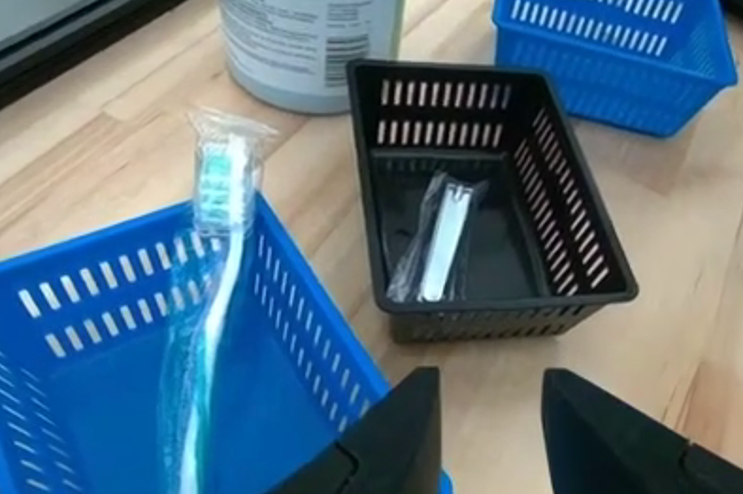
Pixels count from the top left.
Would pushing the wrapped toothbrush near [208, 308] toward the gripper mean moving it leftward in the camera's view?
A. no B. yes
A

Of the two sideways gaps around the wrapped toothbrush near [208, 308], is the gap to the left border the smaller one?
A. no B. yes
B

